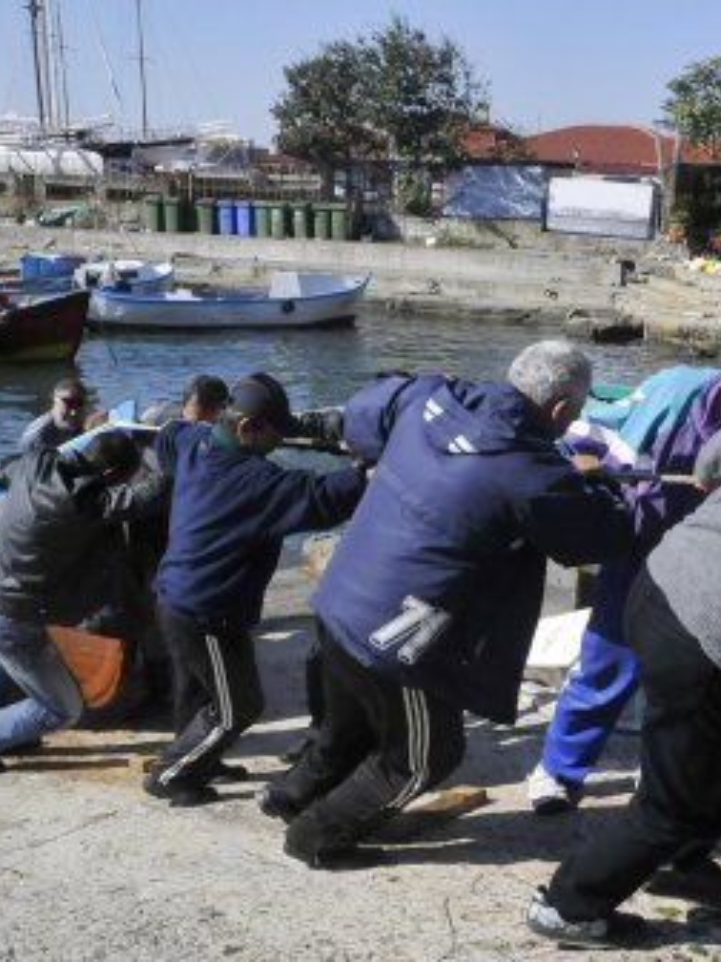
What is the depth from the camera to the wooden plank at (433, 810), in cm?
442.6
